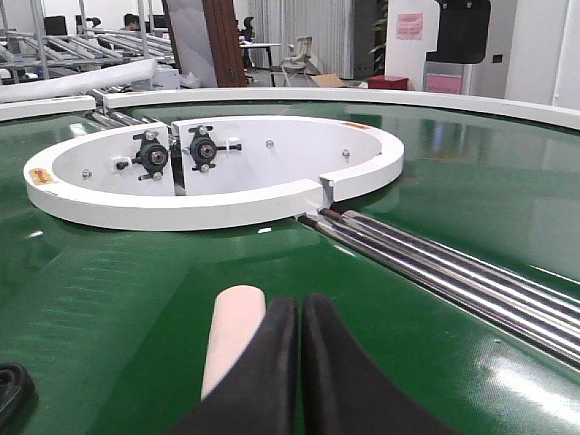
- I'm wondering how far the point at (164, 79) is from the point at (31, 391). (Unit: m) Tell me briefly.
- The point at (164, 79) lies at a distance from the point at (31, 391) of about 1.786 meters.
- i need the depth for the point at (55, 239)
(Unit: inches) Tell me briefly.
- The z-distance from the camera to the point at (55, 239) is 24.1 inches.
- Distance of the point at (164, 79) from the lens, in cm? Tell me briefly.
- The point at (164, 79) appears at a camera distance of 198.5 centimeters.
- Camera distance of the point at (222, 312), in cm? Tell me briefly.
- In this image, the depth of the point at (222, 312) is roughly 35.9 centimeters.
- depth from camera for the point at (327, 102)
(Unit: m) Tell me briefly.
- From where the picture was taken, the point at (327, 102) is about 1.629 meters away.
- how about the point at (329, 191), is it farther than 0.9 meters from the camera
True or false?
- False.
